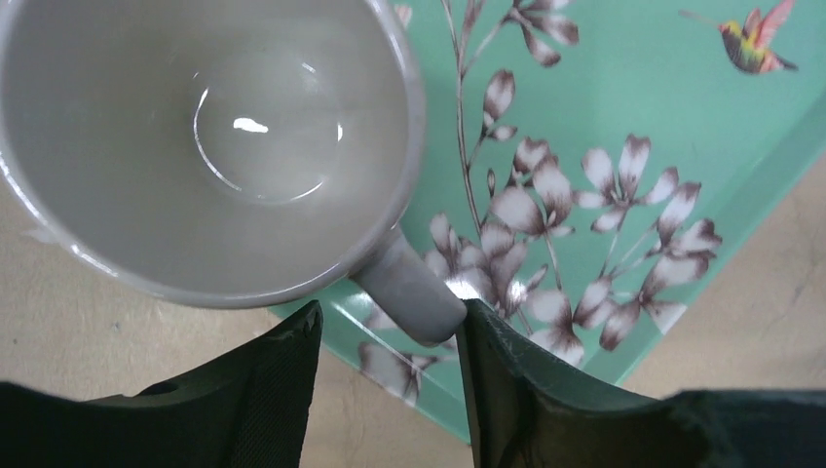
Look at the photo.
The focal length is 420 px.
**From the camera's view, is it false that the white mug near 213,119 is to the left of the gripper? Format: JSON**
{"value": "no"}

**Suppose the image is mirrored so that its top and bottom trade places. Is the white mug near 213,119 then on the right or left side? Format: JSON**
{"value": "left"}

